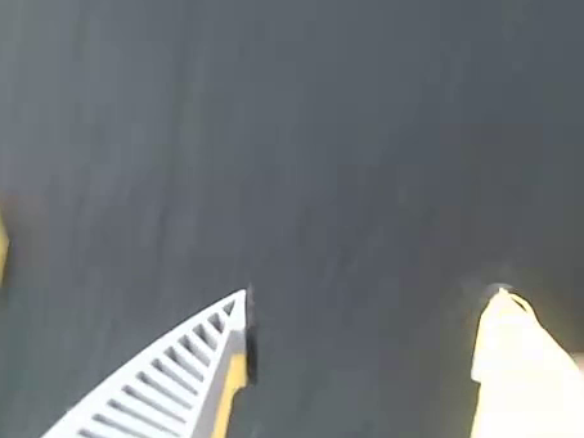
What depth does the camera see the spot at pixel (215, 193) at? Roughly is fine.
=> 11 inches
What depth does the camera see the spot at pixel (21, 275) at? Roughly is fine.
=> 11 inches
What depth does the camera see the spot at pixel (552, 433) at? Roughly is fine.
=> 3 inches
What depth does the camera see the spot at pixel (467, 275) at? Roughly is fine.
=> 10 inches
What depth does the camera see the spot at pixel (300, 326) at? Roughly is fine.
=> 10 inches
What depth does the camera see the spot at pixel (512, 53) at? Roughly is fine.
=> 12 inches
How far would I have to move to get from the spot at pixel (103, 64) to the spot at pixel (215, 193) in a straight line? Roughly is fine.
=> 4 inches
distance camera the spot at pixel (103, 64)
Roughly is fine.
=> 13 inches
